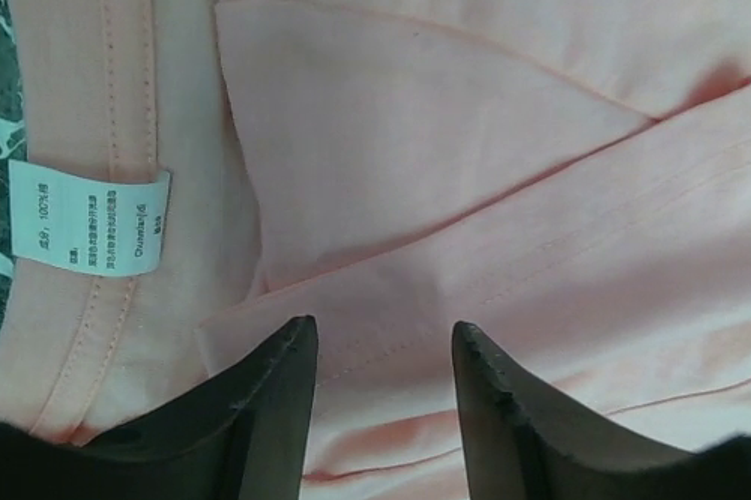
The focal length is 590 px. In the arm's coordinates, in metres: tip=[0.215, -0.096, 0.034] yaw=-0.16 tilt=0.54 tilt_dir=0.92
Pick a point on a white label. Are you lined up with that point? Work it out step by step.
White label: at (77, 224)
Spot straight below the gripper: (372, 318)
Gap right in the picture ≈ -0.070 m
Gap up in the picture ≈ 0.030 m
Picture right, in the arm's axes = (cos(yaw), sin(yaw)) = (cos(-0.16), sin(-0.16)) = (0.987, -0.159)
Picture up, in the arm's axes = (-sin(yaw), cos(yaw)) = (0.159, 0.987)
Move = gap right × picture right + gap up × picture up = -0.070 × (0.987, -0.159) + 0.030 × (0.159, 0.987) = (-0.064, 0.041) m
Target = tip + move = (0.215, -0.096) + (-0.064, 0.041) = (0.151, -0.055) m
Length of the move = √((-0.064)² + 0.041²) = 0.076 m
Lined up (within 0.02 m)? 0.076 ≥ 0.02, so no
